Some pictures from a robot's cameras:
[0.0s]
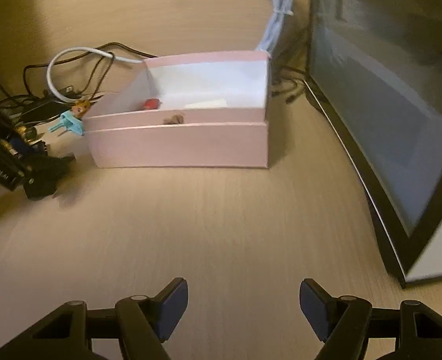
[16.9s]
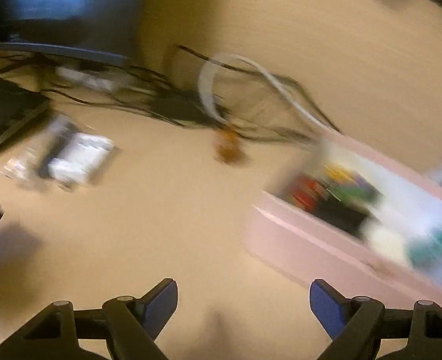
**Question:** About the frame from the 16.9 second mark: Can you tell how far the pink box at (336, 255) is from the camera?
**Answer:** 7.9in

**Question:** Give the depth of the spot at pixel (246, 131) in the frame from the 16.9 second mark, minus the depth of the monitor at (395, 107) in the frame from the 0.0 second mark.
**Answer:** 10.2in

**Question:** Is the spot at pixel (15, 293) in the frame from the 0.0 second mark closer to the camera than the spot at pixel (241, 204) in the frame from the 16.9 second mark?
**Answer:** yes

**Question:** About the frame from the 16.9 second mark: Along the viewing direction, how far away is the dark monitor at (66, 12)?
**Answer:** 13.8in

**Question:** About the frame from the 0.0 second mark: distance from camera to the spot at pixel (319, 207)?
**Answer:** 10.1in

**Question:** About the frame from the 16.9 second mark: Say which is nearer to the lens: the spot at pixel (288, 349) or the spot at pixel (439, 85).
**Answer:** the spot at pixel (288, 349)

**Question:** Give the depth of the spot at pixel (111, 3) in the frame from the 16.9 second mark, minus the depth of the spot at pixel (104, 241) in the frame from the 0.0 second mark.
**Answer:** 3.0in

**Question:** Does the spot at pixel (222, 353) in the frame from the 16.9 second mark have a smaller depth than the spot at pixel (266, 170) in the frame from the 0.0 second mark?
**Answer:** yes

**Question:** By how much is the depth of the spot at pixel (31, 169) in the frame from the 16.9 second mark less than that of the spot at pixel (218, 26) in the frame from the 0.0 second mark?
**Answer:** 7.1in

